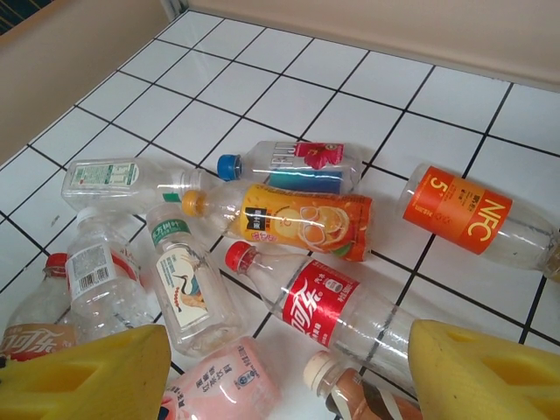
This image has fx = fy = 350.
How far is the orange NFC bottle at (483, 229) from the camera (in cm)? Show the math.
Physical size ≈ 5.8 cm
Opposite edges: (474, 253), (498, 192)
Apparent size = √((498 − 474)² + (253 − 192)²) = 66 px
Distance from the camera = focal length × physical size ÷ apparent size = 350 × 5.8 ÷ 66 = 30.8 cm
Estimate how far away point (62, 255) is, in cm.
37.7
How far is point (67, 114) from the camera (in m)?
0.58
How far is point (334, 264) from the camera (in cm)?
35.5
